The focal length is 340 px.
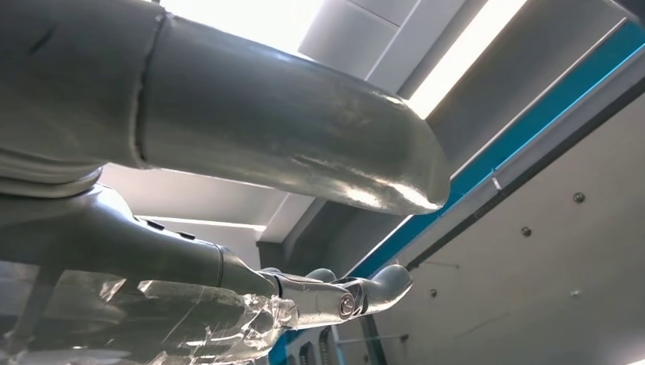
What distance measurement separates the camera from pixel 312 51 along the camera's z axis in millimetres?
1999

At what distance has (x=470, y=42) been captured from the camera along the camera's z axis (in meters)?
1.428

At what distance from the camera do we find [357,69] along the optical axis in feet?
6.867

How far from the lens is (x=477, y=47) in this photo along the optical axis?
4.677ft

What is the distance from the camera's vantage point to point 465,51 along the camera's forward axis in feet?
4.751

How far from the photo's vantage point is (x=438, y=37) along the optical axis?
6.563 feet
